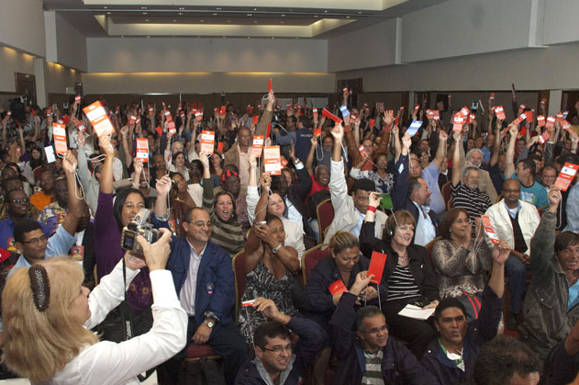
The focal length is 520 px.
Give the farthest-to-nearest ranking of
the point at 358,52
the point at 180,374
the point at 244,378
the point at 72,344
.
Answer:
1. the point at 358,52
2. the point at 180,374
3. the point at 244,378
4. the point at 72,344

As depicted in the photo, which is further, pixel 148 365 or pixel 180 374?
pixel 180 374

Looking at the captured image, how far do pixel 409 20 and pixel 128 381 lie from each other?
51.4 ft

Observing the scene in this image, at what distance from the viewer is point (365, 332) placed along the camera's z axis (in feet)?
9.05

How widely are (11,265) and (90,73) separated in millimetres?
18335

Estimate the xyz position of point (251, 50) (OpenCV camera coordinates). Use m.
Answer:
(-1.52, -5.68, 20.79)

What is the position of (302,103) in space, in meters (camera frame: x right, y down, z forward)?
(0.52, -3.65, 21.40)

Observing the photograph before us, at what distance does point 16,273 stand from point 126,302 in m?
0.61

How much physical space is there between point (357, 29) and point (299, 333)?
57.5ft

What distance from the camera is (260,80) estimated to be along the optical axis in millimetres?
21588

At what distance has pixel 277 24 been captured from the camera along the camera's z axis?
1904cm

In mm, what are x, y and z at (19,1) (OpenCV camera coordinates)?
(-5446, -3851, 10311)

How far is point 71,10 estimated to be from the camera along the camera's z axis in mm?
13810

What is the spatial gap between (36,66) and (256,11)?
6.08m

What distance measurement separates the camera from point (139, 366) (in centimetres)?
148

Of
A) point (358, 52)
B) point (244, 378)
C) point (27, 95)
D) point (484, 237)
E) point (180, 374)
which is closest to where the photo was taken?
point (244, 378)

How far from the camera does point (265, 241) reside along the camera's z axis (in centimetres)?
342

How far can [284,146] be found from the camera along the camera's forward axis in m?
8.44

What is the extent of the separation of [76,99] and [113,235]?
4.87 m

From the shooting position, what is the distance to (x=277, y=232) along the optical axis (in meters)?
3.61

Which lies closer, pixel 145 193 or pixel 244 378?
pixel 244 378

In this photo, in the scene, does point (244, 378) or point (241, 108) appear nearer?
point (244, 378)

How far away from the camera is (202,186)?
17.4 feet
